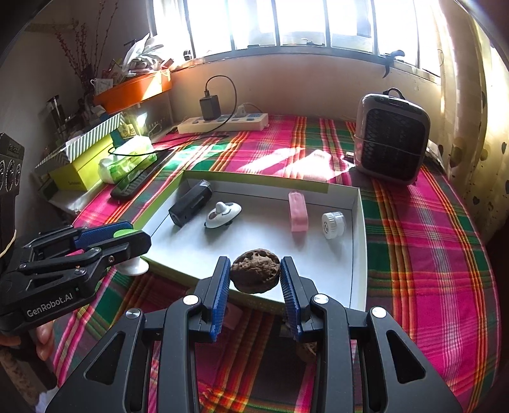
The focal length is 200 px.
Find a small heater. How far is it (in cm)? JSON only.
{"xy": [391, 137], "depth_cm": 20.8}
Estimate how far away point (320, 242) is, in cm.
19.7
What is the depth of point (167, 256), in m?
0.203
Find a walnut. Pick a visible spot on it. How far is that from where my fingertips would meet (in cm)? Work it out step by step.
Where the fingertips would meet: pixel (254, 266), depth ≈ 12.9 cm
Walnut: pixel (255, 271), depth ≈ 10.8 cm
Forward = object depth - fingertip depth = 10.8 - 12.9 = -2.1 cm
Right of the fingertips ≈ 0.0 cm
Down from the fingertips ≈ -0.3 cm
Straight-line distance = √(forward² + right² + down²) = √((-2.1)² + 0.0² + (-0.3)²) = 2.1 cm
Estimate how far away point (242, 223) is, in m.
0.228
